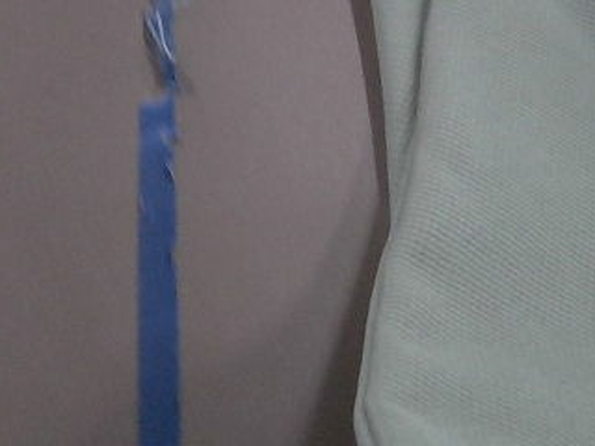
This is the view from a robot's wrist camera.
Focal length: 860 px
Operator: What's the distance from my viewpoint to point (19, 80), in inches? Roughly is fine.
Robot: 9 inches.
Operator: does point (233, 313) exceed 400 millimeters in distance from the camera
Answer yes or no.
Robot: No.
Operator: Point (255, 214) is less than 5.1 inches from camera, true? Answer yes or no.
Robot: No.
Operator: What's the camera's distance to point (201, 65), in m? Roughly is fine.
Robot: 0.26 meters.
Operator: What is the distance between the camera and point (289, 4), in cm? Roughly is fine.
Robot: 27 centimeters.
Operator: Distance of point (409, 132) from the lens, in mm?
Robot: 261 millimeters.
